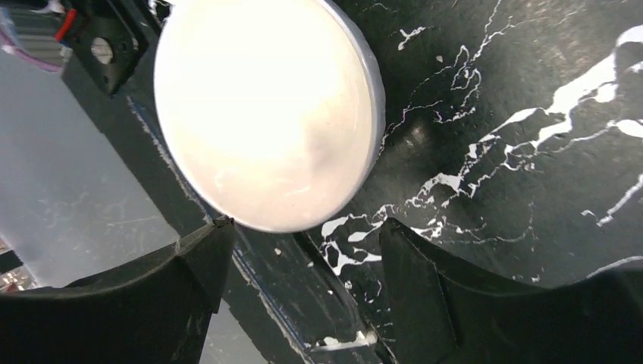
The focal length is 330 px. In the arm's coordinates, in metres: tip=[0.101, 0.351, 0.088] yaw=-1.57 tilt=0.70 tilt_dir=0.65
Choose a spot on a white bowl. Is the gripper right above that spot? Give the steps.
White bowl: at (268, 90)
Spot straight below the gripper: (311, 218)
Error right in the picture ≈ -0.025 m
Error up in the picture ≈ 0.058 m
Picture right, in the arm's axes = (cos(yaw), sin(yaw)) = (cos(-1.57), sin(-1.57)) = (0.001, -1.000)
Picture up, in the arm's axes = (-sin(yaw), cos(yaw)) = (1.000, 0.001)
Move = error right × picture right + error up × picture up = -0.025 × (0.001, -1.000) + 0.058 × (1.000, 0.001) = (0.058, 0.025) m
Goal = tip + move = (0.101, 0.351) + (0.058, 0.025) = (0.159, 0.376) m
Length of the move = √(0.058² + 0.025²) = 0.063 m
Lined up (within 0.02 m)? 0.063 ≥ 0.02, so no
